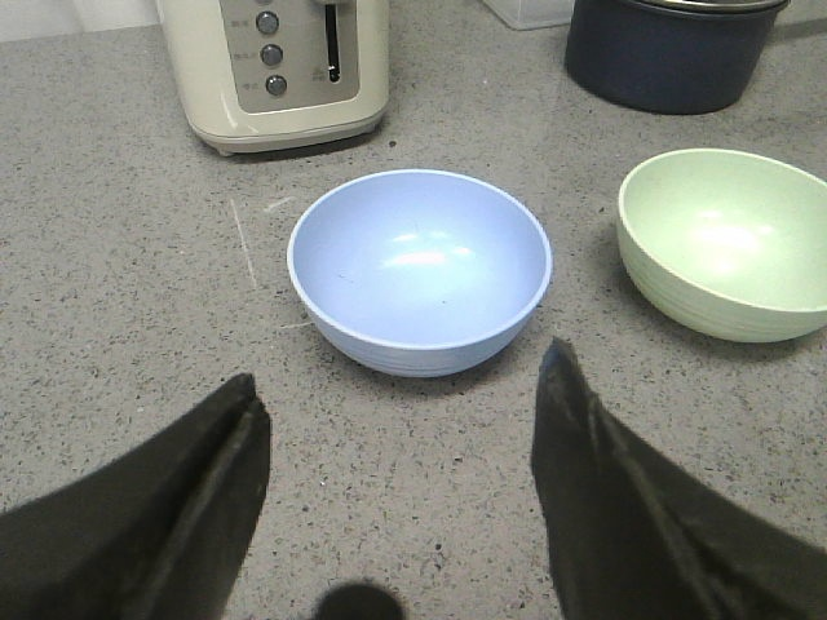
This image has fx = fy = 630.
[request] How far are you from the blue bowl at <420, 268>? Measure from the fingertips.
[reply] roughly 26.3 cm
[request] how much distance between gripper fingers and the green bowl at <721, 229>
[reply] I'd put it at 33.3 cm.
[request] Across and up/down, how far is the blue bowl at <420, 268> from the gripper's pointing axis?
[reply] Aligning the claw with the blue bowl at <420, 268> in the end effector's frame takes 0.8 cm to the right and 5.1 cm down.
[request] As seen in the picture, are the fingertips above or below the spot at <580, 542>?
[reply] The fingertips appear above the spot at <580, 542> in the picture.
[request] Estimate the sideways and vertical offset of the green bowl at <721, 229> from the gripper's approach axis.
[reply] It's 18.9 cm to the right and 3.2 cm down in the gripper's frame.
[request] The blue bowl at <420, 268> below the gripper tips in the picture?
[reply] No.
